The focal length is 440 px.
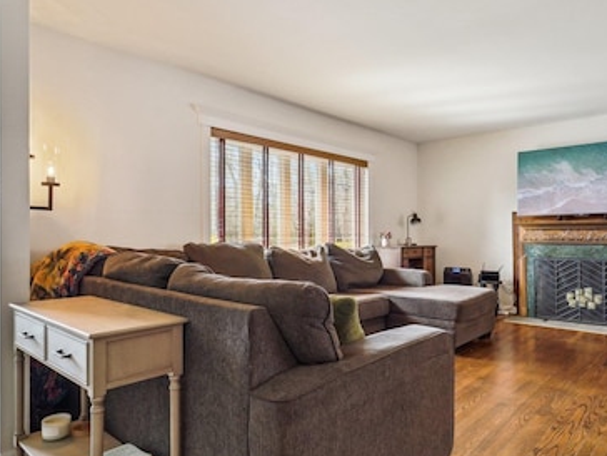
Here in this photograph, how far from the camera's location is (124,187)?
3.47 m

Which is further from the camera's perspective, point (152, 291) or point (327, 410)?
point (152, 291)

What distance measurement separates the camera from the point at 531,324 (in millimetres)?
4829

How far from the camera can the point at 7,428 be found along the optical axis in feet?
6.69

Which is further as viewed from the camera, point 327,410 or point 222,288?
point 222,288

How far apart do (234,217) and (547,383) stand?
2939mm

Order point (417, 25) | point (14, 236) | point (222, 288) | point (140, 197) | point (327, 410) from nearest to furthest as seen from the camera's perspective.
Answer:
point (327, 410), point (222, 288), point (14, 236), point (417, 25), point (140, 197)

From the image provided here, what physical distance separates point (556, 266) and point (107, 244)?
187 inches

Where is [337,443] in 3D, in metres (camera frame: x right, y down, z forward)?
(0.11, 0.68, 1.35)

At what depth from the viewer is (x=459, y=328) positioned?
3612 mm

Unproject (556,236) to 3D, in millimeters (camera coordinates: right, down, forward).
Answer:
(3003, 103, 4928)

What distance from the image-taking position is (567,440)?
208 centimetres

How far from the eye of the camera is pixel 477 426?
228 cm

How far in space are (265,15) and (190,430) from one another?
2.40 metres

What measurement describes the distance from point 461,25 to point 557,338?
317 centimetres

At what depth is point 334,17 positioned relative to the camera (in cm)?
279

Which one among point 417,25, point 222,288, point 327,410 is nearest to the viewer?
point 327,410

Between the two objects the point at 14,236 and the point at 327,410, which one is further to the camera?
the point at 14,236

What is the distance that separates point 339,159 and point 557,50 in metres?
2.66

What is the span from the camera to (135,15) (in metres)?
2.90

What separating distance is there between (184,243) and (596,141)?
15.5 feet

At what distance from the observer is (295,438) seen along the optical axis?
1231 millimetres

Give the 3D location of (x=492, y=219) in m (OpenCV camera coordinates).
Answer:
(2.58, -0.11, 5.72)
